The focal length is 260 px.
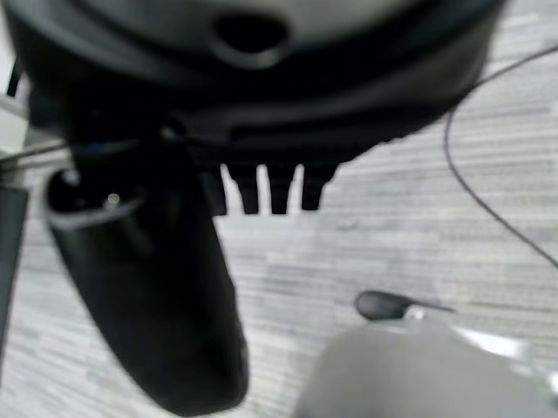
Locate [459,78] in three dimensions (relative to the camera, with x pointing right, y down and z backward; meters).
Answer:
(0.045, -0.034, -0.064)

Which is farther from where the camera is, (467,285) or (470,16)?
(467,285)

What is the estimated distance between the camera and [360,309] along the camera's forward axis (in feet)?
1.869

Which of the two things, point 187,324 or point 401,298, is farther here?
point 401,298

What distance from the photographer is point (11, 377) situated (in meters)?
1.112

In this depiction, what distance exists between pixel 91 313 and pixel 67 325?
4.249ft

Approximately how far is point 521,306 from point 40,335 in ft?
5.217

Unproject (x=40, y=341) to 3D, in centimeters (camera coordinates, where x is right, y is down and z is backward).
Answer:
(-97.5, 50.9, -108.1)

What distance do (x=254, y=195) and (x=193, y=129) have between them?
0.316 feet

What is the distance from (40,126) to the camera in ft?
0.202

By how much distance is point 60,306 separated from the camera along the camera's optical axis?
106.9 cm

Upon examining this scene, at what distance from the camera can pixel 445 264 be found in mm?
546

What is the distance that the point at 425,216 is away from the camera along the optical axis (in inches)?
22.32

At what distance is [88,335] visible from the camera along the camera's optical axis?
3.211ft

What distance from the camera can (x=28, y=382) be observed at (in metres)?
1.069

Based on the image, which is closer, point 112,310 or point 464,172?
point 112,310

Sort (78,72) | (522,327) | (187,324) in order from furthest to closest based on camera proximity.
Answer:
(522,327)
(187,324)
(78,72)

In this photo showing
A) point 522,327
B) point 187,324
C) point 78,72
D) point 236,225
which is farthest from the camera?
point 236,225

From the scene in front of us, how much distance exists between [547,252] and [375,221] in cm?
32.2

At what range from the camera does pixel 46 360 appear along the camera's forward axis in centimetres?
105.0

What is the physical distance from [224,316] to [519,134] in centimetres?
73.8

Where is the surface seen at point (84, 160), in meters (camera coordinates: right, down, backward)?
(-0.044, -0.013, -0.060)

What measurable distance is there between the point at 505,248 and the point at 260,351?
1.953ft
